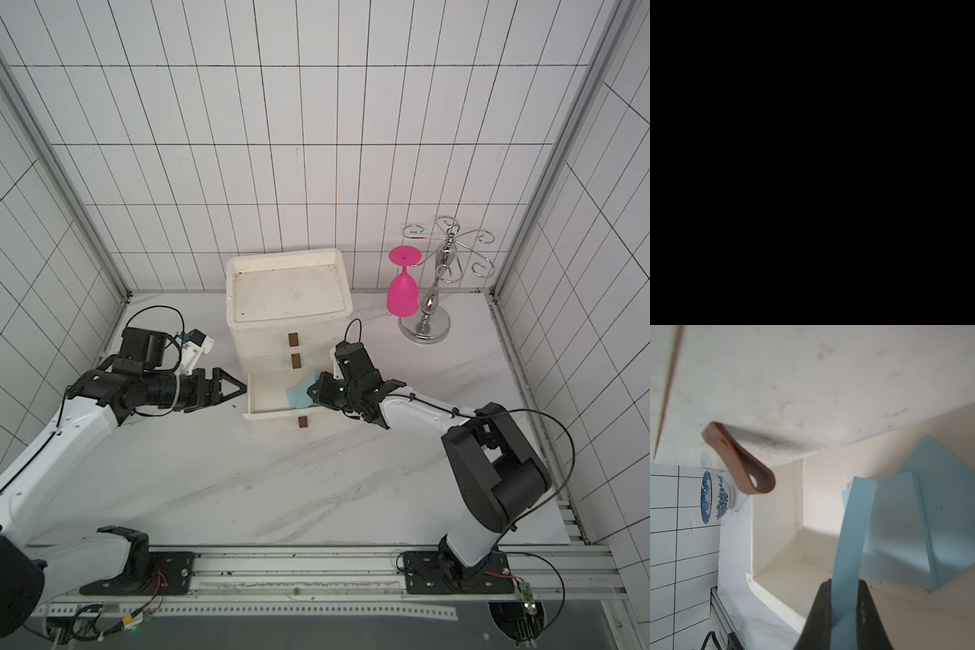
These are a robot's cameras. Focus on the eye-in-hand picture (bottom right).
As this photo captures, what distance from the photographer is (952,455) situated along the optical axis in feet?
0.362

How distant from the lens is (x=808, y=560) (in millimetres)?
238

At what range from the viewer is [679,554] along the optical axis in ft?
2.050

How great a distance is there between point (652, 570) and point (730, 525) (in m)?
0.262

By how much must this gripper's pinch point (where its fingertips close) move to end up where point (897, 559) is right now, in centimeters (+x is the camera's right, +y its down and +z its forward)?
(5.2, 0.4, 4.4)

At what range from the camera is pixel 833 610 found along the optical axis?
8.1 centimetres

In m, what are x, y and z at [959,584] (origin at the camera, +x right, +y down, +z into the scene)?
(0.102, 0.064, 0.111)

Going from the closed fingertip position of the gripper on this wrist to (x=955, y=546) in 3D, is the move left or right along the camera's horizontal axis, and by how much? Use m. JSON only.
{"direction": "right", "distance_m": 0.078}

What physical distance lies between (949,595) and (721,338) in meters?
0.172

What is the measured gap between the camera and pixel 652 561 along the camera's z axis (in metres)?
0.593

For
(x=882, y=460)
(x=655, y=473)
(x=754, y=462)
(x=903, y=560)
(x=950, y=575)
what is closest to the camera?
(x=754, y=462)

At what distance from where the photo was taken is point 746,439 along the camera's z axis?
0.095 meters

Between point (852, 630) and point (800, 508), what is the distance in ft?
0.571

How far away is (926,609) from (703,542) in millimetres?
688

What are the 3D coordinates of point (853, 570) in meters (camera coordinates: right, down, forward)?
(0.020, 0.038, 0.086)

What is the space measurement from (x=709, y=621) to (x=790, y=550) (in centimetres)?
64.7

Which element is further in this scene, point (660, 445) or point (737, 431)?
point (660, 445)

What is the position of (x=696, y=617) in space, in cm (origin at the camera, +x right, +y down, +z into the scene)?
(-37.1, 40.0, 66.9)

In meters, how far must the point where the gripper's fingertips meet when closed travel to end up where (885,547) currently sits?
0.069

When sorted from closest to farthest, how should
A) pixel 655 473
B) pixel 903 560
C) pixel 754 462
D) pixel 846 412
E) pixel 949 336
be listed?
pixel 949 336 < pixel 846 412 < pixel 754 462 < pixel 903 560 < pixel 655 473

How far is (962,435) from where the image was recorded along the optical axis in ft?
0.354

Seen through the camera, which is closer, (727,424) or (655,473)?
(727,424)

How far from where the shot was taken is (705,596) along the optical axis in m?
0.676

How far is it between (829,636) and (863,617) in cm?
1.5

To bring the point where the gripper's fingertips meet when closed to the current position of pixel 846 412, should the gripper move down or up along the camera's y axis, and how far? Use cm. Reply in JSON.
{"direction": "up", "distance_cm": 7.5}

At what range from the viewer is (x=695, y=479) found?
62.3 centimetres

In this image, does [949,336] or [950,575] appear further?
[950,575]
